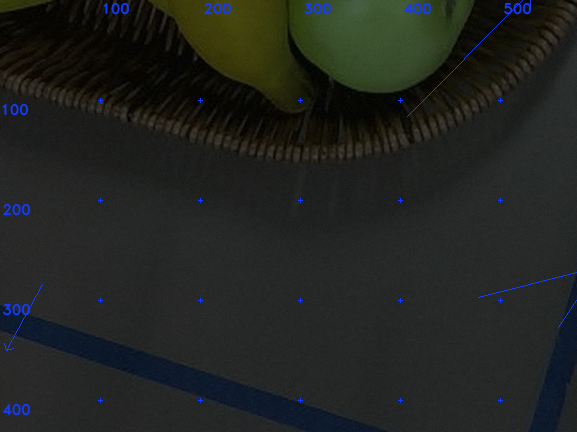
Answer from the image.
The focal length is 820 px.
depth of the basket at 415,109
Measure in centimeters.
29.8
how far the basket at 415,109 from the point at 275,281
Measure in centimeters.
9.2
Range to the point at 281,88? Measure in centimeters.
29.3
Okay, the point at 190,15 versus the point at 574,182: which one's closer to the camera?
point at 190,15
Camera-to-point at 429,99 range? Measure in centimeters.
30.1
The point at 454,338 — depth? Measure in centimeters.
32.2
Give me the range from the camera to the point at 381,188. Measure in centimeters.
33.2
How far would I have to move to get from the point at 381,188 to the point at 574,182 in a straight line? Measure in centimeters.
7.7
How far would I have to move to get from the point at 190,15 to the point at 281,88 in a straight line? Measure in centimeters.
4.5
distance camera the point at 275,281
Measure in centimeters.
33.7
